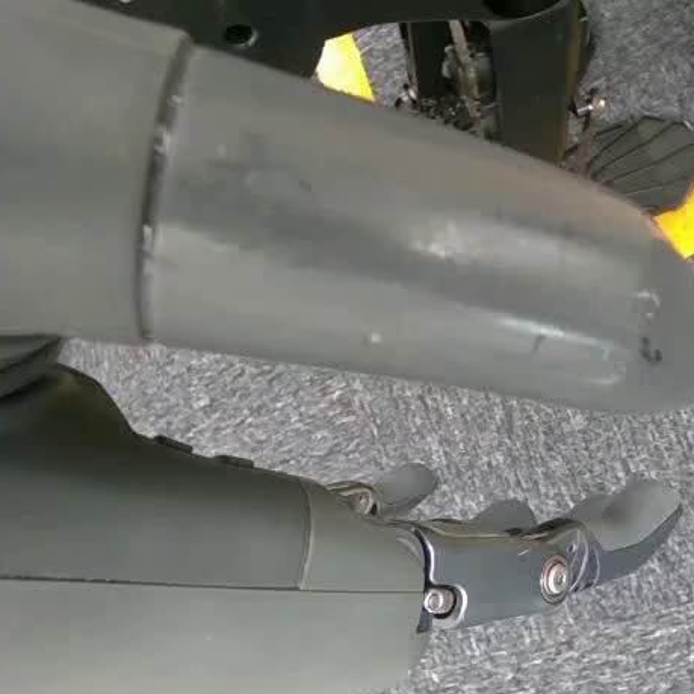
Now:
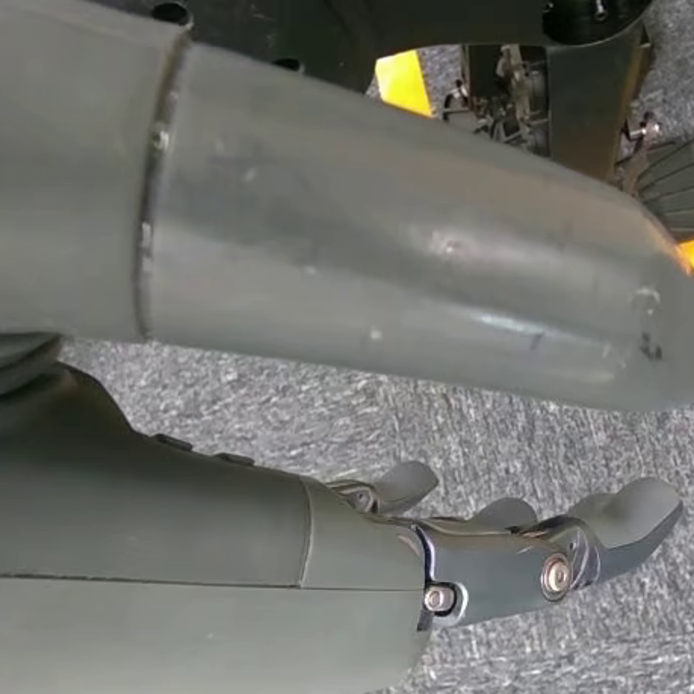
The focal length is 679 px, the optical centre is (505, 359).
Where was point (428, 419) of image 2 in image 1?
[406, 422]
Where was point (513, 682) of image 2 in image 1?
[515, 675]
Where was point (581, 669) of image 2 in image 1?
[581, 653]
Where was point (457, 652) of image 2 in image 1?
[457, 652]
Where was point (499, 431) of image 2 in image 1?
[478, 426]
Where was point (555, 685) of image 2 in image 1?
[558, 672]
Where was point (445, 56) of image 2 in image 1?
[390, 64]
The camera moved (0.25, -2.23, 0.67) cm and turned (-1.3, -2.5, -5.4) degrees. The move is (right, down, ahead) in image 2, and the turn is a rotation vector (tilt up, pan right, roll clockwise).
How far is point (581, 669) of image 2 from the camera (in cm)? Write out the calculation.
In image 1: (581, 653)
Lens distortion: small
Without the rotation = (581, 653) rotated by (1.3, 2.5, 5.4) degrees = (583, 643)
Parallax in y = 643 - 669 = -26 px
Pixels from centre = 643 - 359 = 284 px
Depth = (focal length · move down - pixels from centre · move ahead) / parallax = (679 · (-2.23) - 284 · 0.67) / (-26) = (-1514.17 - 190.28) / (-26) = -1704.45 / (-26) = 65.6 cm
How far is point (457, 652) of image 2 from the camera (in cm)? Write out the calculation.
In image 1: (457, 652)
Lens distortion: small
Without the rotation = (457, 652) rotated by (1.3, 2.5, 5.4) degrees = (461, 629)
Parallax in y = 629 - 652 = -23 px
Pixels from centre = 629 - 359 = 270 px
Depth = (focal length · move down - pixels from centre · move ahead) / parallax = (679 · (-2.23) - 270 · 0.67) / (-23) = (-1514.17 - 180.9) / (-23) = -1695.07 / (-23) = 73.7 cm
